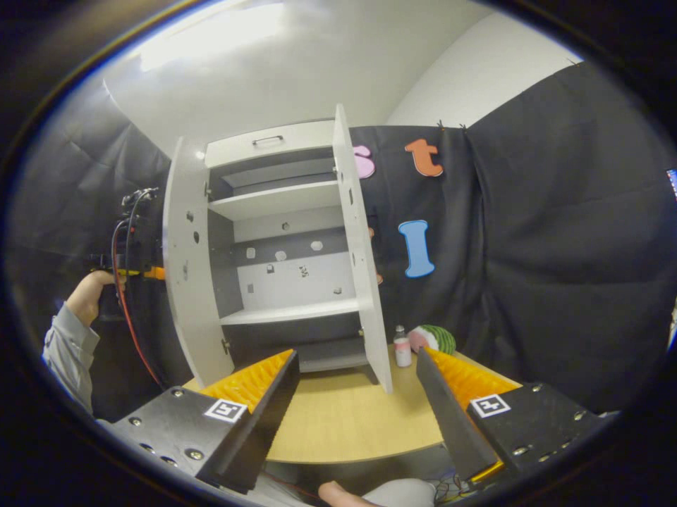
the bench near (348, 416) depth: 53.8 centimetres.
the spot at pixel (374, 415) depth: 52.8 centimetres.
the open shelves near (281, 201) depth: 83.8 centimetres.
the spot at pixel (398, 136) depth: 113.6 centimetres.
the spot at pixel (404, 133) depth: 114.0 centimetres.
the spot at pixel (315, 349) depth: 91.1 centimetres.
